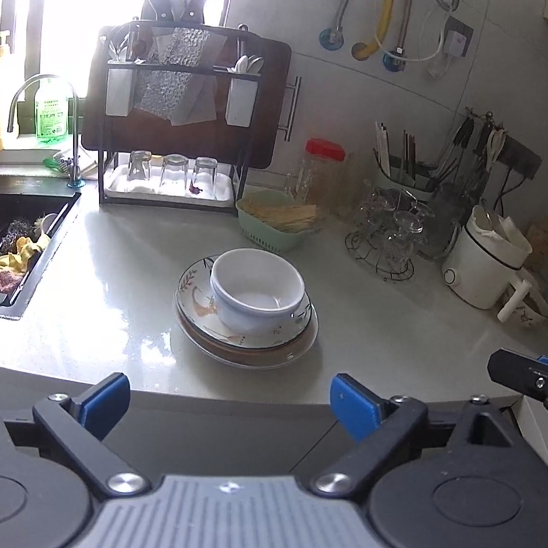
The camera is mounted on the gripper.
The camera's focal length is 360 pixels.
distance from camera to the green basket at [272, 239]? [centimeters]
About 62.8 cm from the camera.
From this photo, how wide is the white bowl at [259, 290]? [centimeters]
Somewhere near 12.0 cm.
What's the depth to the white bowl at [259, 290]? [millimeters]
I'd say 505 mm.
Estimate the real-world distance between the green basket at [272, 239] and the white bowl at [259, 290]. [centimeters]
approx 15.8 cm
